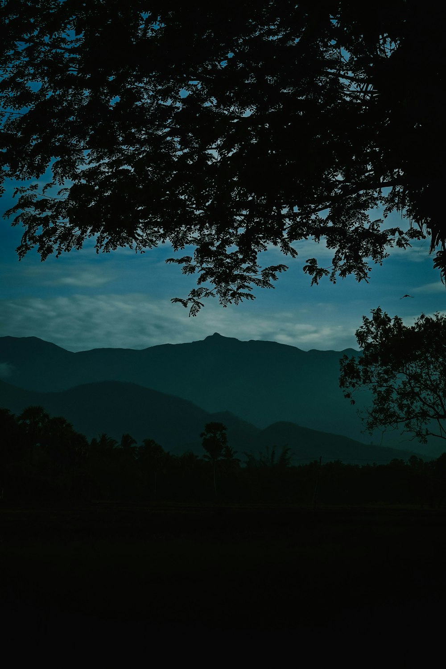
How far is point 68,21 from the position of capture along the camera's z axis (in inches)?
496

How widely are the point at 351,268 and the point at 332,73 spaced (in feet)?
20.9

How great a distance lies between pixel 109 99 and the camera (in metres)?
13.7

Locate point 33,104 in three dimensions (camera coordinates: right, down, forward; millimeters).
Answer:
(-4793, -5832, 13727)

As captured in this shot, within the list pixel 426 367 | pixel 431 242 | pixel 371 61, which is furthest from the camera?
pixel 426 367

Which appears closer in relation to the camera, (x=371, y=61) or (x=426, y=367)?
(x=371, y=61)

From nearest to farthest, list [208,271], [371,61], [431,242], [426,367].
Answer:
[371,61], [431,242], [208,271], [426,367]

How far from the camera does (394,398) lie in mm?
30000

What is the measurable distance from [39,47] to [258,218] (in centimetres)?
693

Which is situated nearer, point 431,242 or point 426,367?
point 431,242

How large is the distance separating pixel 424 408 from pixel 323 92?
21.5 meters

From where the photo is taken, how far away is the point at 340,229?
16703 mm

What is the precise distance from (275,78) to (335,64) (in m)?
1.48

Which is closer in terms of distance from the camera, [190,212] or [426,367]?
[190,212]

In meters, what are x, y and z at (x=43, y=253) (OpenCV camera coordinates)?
(-4.65, -2.10, 14.05)

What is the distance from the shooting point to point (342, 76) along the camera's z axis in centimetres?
1280

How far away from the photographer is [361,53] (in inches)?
481

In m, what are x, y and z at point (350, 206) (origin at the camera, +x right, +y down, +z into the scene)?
(3.75, -3.78, 15.98)

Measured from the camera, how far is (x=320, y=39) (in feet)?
39.5

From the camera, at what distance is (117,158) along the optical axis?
1377 centimetres

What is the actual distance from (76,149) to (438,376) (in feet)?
74.4

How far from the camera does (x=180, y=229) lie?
16000 millimetres

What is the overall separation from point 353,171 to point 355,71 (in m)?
2.40
